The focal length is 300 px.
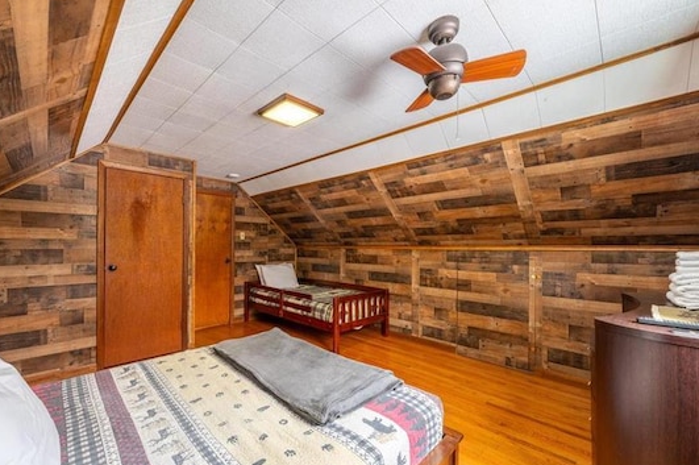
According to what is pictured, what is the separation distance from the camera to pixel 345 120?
2.51 metres

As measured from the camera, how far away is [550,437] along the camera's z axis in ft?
7.07

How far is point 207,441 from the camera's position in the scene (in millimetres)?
1129

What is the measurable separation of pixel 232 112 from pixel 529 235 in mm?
3021

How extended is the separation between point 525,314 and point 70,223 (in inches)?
183

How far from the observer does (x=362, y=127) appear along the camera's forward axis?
2667 millimetres

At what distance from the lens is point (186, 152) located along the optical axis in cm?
318

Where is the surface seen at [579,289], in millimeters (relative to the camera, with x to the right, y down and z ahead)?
(2121, 533, 3031)

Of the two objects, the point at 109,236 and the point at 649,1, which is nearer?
the point at 649,1

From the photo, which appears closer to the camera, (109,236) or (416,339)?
(109,236)

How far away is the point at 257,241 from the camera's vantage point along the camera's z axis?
497cm

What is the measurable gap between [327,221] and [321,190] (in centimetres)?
69

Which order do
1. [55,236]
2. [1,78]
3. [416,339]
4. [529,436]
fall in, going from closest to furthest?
[1,78] < [529,436] < [55,236] < [416,339]

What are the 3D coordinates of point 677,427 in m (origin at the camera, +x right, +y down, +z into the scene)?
(1.19, 0.72, 1.22)

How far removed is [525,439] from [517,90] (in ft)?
7.71

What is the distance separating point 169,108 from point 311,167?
1751 mm

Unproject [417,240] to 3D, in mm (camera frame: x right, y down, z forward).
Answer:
(860, 107, 4047)

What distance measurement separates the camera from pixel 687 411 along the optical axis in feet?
3.95

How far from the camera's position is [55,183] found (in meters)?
2.58

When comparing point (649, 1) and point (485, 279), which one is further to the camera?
point (485, 279)

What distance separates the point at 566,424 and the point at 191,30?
345cm

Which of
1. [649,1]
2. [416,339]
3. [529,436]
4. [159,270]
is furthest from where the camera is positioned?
[416,339]

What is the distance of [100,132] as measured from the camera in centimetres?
241
